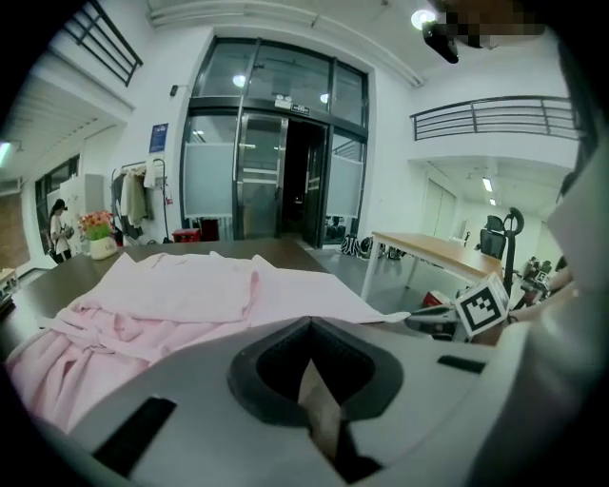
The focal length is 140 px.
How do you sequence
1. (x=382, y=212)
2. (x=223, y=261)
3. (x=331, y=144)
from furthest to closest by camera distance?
(x=382, y=212) > (x=331, y=144) > (x=223, y=261)

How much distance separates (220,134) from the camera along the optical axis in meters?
1.821

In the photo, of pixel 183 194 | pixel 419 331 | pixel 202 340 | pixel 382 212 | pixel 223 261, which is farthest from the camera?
pixel 382 212

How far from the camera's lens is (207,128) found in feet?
5.624

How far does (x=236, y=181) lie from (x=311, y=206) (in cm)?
155.4

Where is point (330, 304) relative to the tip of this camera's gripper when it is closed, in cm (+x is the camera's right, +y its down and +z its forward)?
(3.7, 6.2, 15.3)

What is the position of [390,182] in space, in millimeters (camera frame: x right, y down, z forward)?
(1852, -1406, 2791)

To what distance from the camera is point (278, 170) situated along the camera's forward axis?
2280 mm

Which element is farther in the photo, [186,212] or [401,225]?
[401,225]

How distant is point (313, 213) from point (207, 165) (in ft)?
7.032

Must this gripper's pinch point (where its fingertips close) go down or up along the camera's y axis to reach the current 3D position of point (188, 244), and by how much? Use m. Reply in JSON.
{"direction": "up", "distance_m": 0.054}

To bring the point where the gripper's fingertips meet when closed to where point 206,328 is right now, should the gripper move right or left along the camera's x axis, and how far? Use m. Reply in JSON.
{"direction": "left", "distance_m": 0.145}

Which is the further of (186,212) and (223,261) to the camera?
(186,212)

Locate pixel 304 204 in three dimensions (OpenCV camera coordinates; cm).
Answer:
(-5.3, -94.5, 322.3)

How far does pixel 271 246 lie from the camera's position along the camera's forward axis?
58.3cm

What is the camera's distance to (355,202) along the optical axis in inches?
119.87

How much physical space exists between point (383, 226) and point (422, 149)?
6.795 feet

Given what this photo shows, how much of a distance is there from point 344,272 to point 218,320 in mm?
2036

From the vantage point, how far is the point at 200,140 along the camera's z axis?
1.737 m

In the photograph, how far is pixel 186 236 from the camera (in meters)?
1.640

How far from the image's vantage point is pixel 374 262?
122.6cm

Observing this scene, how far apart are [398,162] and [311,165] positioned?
200.7cm

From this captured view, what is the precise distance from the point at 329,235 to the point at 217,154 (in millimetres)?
2676

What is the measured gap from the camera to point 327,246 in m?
3.043

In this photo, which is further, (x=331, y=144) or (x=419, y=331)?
(x=331, y=144)

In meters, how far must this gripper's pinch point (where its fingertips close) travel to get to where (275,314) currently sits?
0.140

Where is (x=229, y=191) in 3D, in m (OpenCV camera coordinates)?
(-1.312, -0.908, 2.182)
